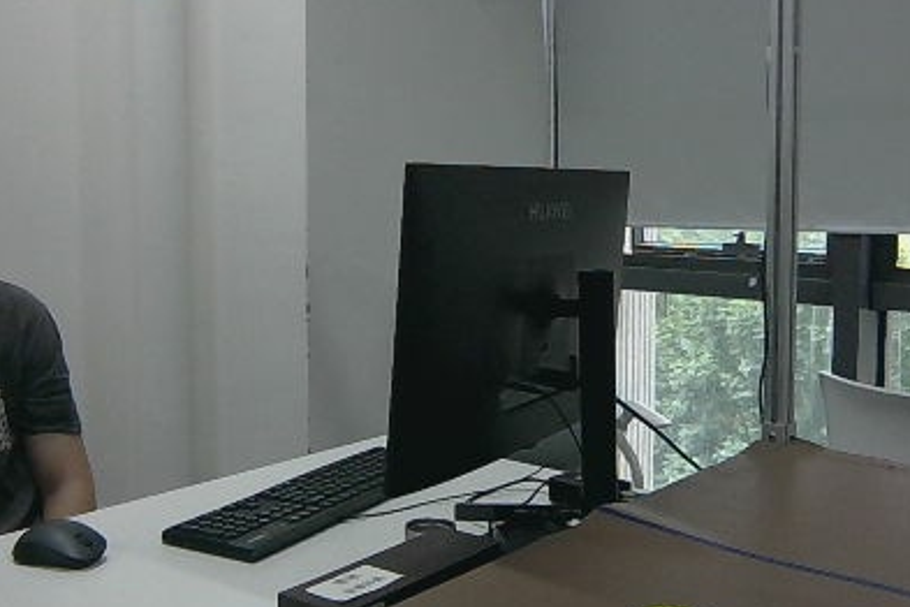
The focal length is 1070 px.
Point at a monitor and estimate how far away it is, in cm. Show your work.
Pixel: (501, 239)
Edges: (501, 458), (514, 169)
Size in the image = √((514 − 501)² + (458 − 169)²) = 289 px
Physical size ≈ 32.1 cm
Distance = focal length × physical size / size in the image = 1070 × 32.1 / 289 = 118.8 cm
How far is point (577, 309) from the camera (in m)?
1.264
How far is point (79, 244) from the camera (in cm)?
266.4
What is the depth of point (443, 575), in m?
1.013
